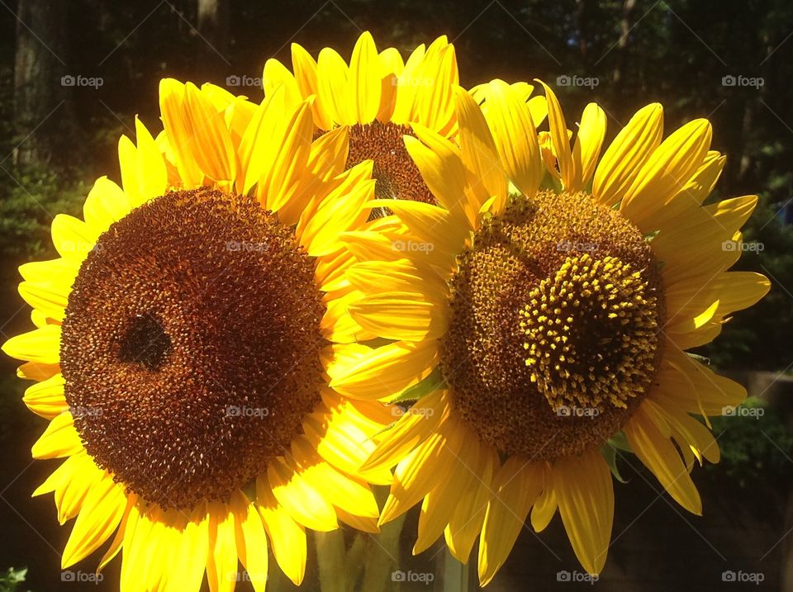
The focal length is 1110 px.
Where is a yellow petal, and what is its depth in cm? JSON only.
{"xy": [449, 490], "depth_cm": 49.7}
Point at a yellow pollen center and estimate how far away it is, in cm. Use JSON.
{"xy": [590, 333], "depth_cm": 48.2}
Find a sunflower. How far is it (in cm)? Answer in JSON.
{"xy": [545, 320], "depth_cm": 47.6}
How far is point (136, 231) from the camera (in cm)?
51.2
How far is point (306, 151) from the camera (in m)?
0.504
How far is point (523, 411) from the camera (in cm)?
48.9
